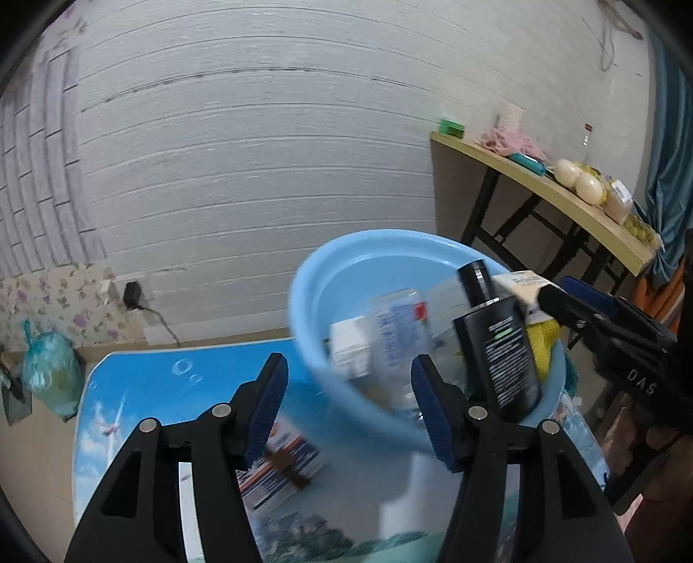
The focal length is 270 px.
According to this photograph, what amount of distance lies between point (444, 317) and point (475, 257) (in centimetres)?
13.5

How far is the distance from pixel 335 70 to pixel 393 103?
0.538ft

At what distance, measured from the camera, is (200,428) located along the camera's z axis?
60 mm

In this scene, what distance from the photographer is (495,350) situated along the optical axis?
0.155 metres

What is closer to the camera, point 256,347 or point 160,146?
point 256,347

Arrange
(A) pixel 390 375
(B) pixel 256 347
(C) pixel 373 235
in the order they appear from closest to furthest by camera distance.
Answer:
(A) pixel 390 375 → (B) pixel 256 347 → (C) pixel 373 235

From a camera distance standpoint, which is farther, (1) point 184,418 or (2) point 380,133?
(2) point 380,133

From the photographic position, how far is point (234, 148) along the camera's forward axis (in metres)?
0.479

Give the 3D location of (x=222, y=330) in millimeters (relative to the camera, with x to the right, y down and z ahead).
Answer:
(-419, 135, 813)

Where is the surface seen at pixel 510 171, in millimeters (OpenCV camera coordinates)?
(311, -228, 405)

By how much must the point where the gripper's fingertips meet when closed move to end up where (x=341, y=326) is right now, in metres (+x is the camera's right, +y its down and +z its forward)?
(-0.005, -0.006, 0.074)

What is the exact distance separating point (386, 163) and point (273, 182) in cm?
28.6

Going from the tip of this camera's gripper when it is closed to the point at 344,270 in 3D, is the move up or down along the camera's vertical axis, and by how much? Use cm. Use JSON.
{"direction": "up", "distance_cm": 5.4}

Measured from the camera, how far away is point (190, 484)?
0.145 metres

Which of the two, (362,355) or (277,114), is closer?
(362,355)

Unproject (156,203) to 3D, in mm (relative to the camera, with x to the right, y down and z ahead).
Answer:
(-450, -203, 480)

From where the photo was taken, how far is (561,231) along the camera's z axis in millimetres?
511

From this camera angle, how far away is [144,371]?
0.215 meters

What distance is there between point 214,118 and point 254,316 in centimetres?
59.8

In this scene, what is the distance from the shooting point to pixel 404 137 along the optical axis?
586mm

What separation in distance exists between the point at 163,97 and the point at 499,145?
2.525 feet

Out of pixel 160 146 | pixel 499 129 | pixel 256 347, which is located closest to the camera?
pixel 256 347

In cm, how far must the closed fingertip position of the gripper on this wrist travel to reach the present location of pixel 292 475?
10.3

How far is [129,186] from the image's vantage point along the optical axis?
0.422 m

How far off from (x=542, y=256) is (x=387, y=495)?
1265mm

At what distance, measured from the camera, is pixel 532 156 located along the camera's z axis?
1.726ft

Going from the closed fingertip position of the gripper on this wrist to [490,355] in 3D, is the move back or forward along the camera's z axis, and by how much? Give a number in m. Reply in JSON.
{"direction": "forward", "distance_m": 0.024}
